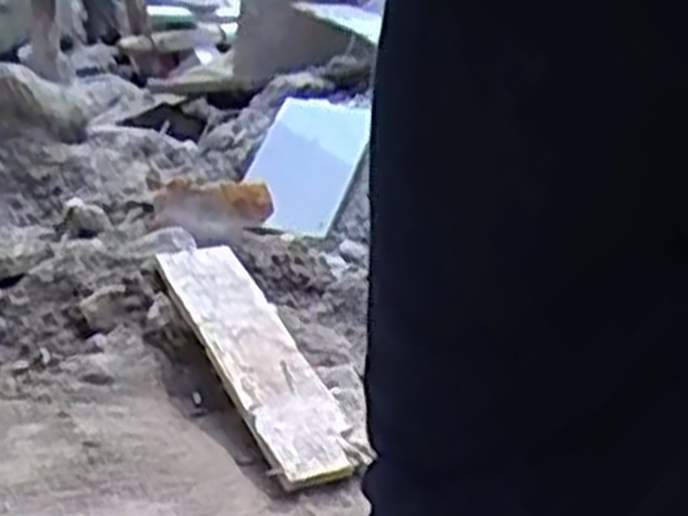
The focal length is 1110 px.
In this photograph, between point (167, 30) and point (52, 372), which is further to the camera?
point (167, 30)

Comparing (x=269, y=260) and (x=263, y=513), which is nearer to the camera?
(x=263, y=513)

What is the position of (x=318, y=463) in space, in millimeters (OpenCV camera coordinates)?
(-18, 148, 804)

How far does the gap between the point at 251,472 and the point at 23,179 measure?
1.499 feet

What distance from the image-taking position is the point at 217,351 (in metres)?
0.886

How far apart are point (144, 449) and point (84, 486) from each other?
0.057 meters

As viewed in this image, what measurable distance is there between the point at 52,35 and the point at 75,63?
0.093m

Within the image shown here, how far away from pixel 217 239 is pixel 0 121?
0.260 meters

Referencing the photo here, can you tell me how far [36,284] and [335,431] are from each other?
0.311m

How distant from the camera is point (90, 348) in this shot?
0.929 m

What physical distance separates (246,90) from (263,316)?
1.692 ft

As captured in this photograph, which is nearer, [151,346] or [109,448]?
[109,448]

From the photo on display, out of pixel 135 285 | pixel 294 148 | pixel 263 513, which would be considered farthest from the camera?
pixel 294 148

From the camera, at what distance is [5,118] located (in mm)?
1139

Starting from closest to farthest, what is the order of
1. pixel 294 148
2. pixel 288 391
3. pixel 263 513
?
pixel 263 513 < pixel 288 391 < pixel 294 148

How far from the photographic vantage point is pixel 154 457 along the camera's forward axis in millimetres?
822

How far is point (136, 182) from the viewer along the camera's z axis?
3.781 feet

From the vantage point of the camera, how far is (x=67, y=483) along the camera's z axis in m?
0.793

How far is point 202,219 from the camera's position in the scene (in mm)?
1044

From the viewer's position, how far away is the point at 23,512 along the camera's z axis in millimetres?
768

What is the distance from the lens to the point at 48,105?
118.3cm

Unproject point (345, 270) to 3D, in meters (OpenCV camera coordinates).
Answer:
(0.002, 0.012, 1.065)

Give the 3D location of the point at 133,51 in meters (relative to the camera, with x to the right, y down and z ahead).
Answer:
(-0.297, -0.293, 1.620)
